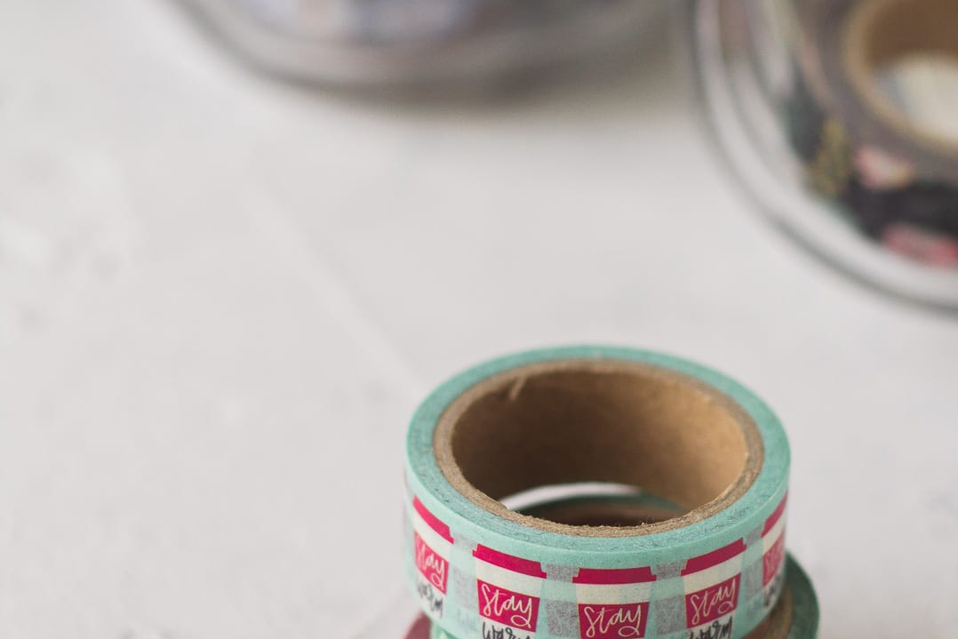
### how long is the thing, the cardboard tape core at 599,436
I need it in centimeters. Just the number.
3.5

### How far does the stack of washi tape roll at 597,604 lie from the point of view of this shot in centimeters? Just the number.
23.2

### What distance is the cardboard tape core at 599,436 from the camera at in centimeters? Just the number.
26.7

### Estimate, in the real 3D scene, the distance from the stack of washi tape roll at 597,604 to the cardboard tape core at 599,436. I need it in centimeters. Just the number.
3.8

